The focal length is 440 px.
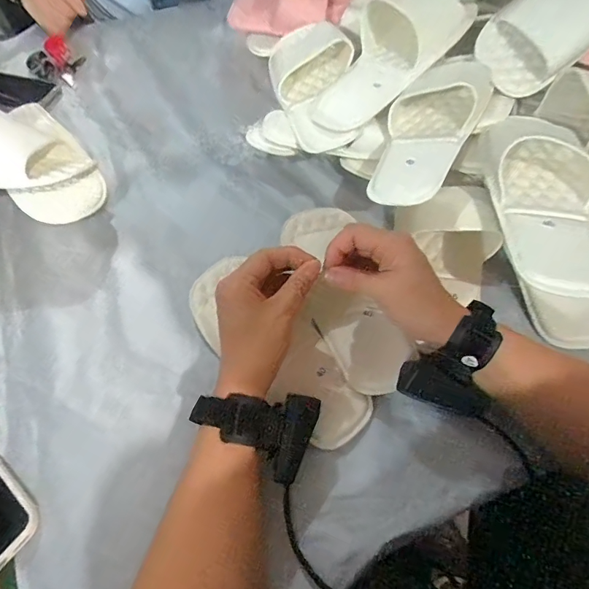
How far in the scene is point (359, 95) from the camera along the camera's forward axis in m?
0.524

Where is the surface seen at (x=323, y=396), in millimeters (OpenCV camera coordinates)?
(27, 94, 399)

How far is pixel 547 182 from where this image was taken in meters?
0.441

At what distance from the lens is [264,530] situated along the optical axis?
322 mm

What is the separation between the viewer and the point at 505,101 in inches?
19.85

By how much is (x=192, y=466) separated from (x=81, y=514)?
0.129 metres

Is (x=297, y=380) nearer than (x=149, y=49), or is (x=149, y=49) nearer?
(x=297, y=380)

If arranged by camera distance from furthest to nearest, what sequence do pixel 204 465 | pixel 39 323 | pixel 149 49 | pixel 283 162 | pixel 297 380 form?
pixel 149 49 → pixel 283 162 → pixel 39 323 → pixel 297 380 → pixel 204 465

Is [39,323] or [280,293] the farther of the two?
[39,323]

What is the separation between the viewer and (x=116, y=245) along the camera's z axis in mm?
516

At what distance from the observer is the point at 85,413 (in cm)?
40.9

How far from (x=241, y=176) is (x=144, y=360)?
10.65 inches

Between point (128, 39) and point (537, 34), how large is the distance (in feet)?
2.311

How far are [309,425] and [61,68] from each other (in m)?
0.721

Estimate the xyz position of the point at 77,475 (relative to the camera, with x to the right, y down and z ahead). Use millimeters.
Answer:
(-190, 159, 377)

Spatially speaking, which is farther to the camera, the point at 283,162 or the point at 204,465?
the point at 283,162

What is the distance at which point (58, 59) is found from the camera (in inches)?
28.79

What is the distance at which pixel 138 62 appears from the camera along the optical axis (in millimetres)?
785

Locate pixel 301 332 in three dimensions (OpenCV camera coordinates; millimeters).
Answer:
(7, 38, 434)

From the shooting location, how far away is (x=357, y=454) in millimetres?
377

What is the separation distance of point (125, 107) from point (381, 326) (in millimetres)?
559

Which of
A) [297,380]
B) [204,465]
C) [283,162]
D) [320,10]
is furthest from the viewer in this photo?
[320,10]
